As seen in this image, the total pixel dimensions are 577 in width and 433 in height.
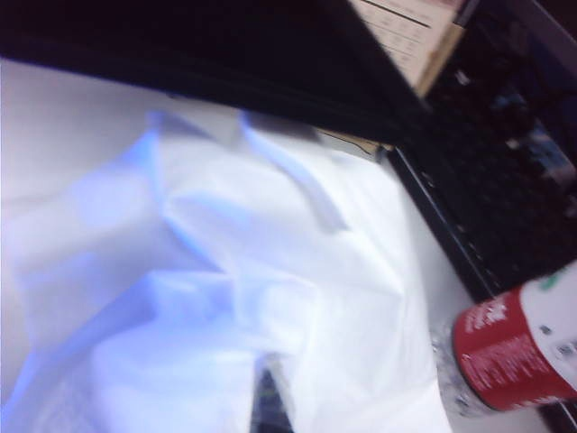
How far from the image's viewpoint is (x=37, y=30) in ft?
0.220

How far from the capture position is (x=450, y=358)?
248 millimetres

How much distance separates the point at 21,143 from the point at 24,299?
97 mm

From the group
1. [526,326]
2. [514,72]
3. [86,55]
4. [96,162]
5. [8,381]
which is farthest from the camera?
[514,72]

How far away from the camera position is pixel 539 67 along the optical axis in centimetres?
41.0

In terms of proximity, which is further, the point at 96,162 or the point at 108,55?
the point at 96,162

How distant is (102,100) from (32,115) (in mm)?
44

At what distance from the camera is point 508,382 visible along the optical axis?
21.8cm

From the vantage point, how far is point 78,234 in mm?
223

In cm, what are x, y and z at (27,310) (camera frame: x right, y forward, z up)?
(-12.8, 19.8, -4.6)

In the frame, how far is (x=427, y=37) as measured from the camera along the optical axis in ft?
0.994

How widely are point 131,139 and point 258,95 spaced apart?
21.9 centimetres

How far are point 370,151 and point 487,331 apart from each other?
18.8 cm

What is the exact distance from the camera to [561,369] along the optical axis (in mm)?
195

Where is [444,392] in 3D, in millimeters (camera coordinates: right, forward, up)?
(95, 258, -111)

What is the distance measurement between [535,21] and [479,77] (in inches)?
5.12

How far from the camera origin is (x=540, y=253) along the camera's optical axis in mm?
324

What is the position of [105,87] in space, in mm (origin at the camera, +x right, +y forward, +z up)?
(-131, 288, 89)

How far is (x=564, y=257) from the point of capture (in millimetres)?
329

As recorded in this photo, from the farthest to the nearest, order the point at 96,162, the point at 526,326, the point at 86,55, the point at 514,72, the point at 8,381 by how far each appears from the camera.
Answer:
the point at 514,72 → the point at 96,162 → the point at 526,326 → the point at 8,381 → the point at 86,55

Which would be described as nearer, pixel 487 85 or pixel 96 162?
pixel 96 162

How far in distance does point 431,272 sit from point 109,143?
252mm

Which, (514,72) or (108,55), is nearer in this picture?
(108,55)
